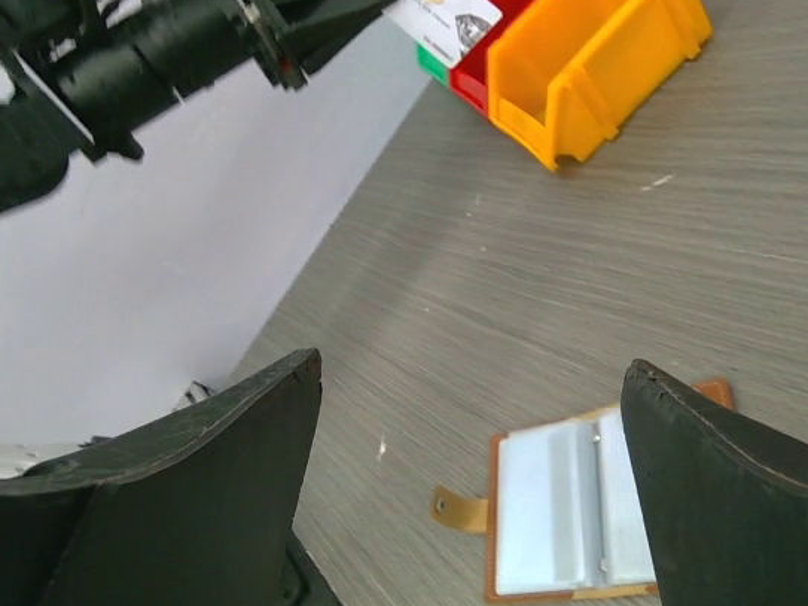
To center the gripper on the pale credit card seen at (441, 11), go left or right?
Easy: left.
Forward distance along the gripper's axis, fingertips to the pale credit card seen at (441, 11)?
Approximately 12.1 inches.
